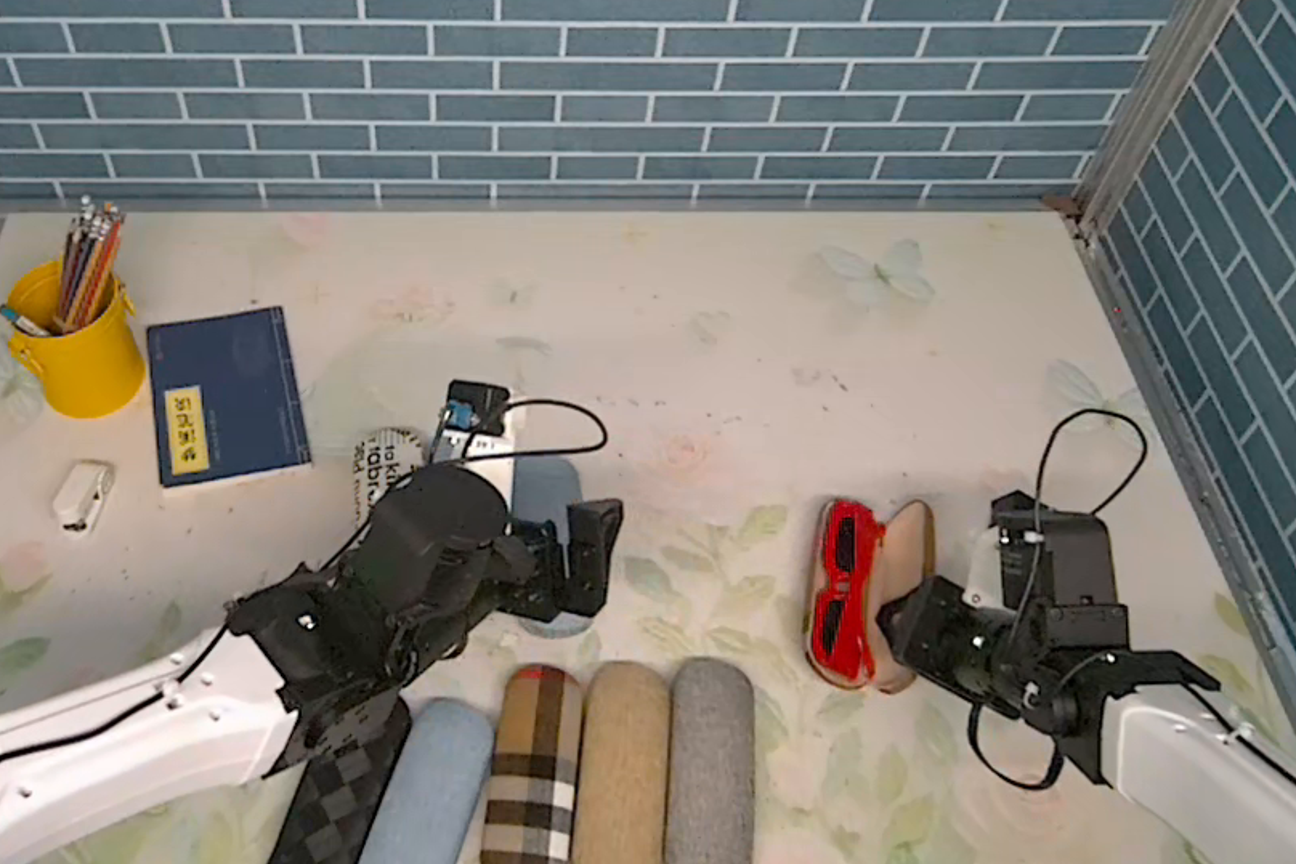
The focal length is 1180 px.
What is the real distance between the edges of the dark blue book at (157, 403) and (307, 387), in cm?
13.3
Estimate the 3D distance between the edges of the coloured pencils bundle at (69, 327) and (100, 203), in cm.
11.8
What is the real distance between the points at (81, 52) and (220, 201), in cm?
21.5
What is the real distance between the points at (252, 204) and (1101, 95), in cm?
87.0
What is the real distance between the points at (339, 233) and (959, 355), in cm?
62.2
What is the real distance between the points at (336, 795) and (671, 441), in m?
0.42
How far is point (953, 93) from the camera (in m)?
1.17
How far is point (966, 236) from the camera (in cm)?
122.6
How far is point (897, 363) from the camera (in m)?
1.11
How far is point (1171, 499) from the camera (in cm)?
103.2
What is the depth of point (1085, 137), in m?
1.21
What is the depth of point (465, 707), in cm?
88.7
